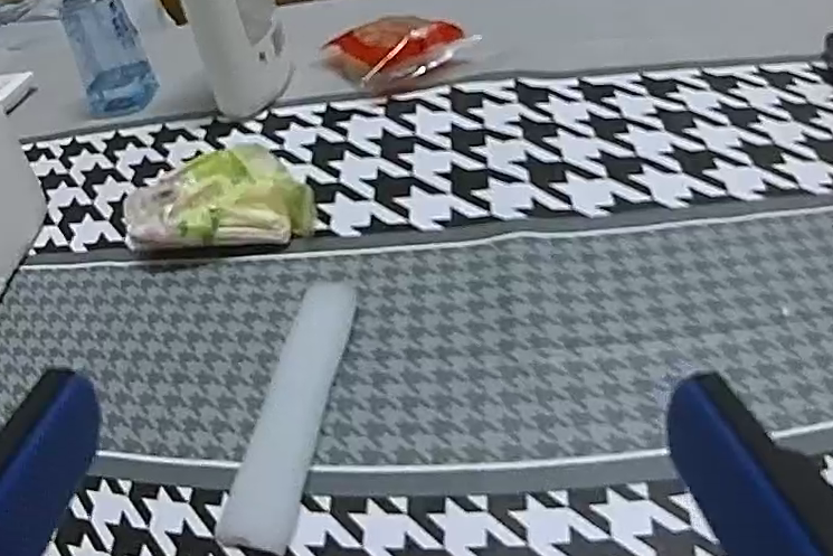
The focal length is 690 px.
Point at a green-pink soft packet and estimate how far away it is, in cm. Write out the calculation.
Location: (225, 201)
Edge pixels: (216, 151), (222, 248)
Size in the image = sqrt((222 - 216)**2 + (248 - 151)**2) = 97 px
True size ~ 4.5 cm
Distance from the camera = focal length * true size / size in the image = 690 * 4.5 / 97 = 32.0 cm
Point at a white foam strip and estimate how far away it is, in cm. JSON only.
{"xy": [292, 414], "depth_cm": 21.6}
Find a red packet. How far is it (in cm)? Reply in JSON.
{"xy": [390, 45], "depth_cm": 39.1}
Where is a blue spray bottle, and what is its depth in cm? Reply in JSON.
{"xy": [96, 34], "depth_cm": 41.1}
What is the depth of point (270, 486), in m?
0.20
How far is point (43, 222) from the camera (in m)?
0.35
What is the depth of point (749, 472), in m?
0.08
